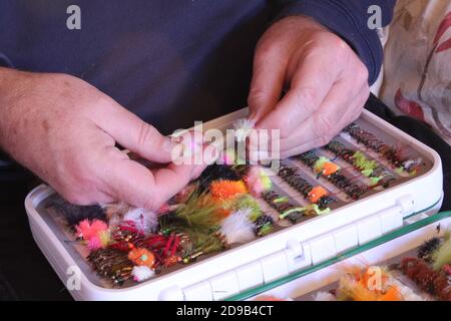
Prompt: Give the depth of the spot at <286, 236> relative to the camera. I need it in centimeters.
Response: 65.4

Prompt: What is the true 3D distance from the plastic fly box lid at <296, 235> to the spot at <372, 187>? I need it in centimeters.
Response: 7.4

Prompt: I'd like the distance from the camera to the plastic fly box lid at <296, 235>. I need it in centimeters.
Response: 65.7

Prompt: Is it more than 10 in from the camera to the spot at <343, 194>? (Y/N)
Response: Y

